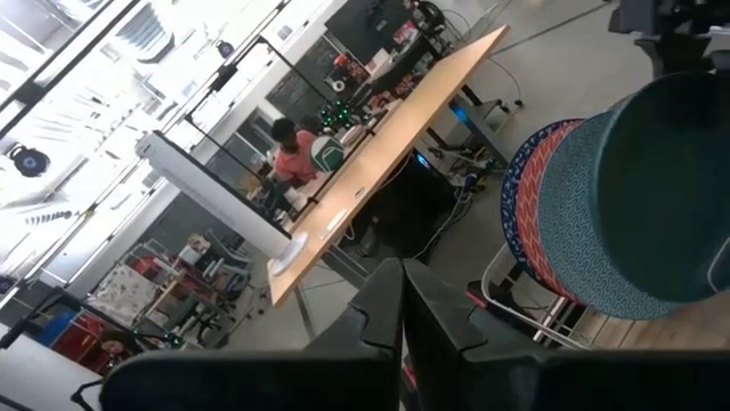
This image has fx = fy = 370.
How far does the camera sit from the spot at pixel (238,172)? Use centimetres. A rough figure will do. Approximately 296 cm.
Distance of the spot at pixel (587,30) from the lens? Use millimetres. Approximately 2863 mm.
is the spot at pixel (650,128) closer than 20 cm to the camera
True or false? False.
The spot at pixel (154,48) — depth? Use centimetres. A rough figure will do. Approximately 344 cm.
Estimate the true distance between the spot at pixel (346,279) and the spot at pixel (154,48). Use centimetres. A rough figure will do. Approximately 301 cm.
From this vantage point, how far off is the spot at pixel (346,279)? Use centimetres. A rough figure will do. Approximately 204 cm.
